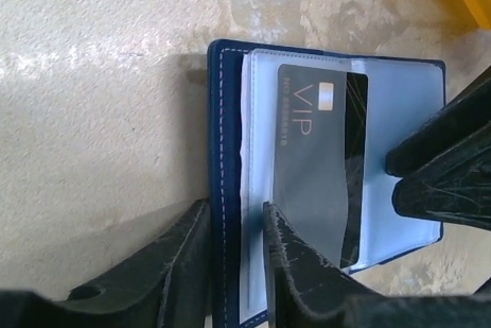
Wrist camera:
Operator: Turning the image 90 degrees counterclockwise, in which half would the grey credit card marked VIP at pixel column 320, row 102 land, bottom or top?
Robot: top
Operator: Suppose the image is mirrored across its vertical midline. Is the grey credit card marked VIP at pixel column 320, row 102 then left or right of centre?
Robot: left
